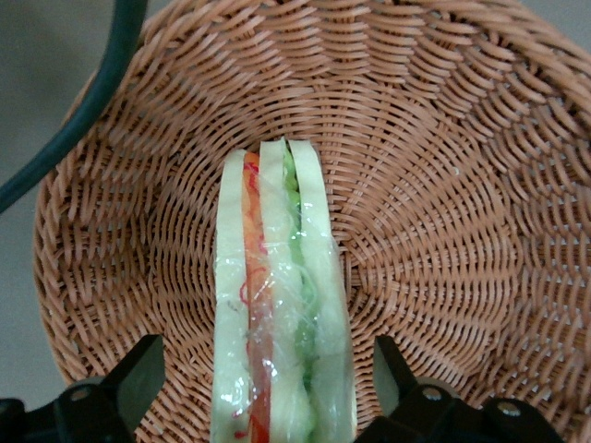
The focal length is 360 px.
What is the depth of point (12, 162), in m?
0.232
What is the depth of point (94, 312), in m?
0.201
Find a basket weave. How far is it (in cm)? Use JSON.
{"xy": [443, 212], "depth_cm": 19.2}
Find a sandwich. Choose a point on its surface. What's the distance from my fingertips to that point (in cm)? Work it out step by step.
Where the fingertips would meet: at (271, 341), depth ≈ 16.3 cm
Sandwich: at (282, 314), depth ≈ 13.0 cm
Forward = object depth − fingertip depth = 13.0 − 16.3 = -3.3 cm
Right of the fingertips ≈ 0.6 cm
Down from the fingertips ≈ -2.0 cm
Total distance = √(forward² + right² + down²) = √((-3.3)² + 0.6² + (-2.0)²) = 3.9 cm
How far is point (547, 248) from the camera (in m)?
0.181
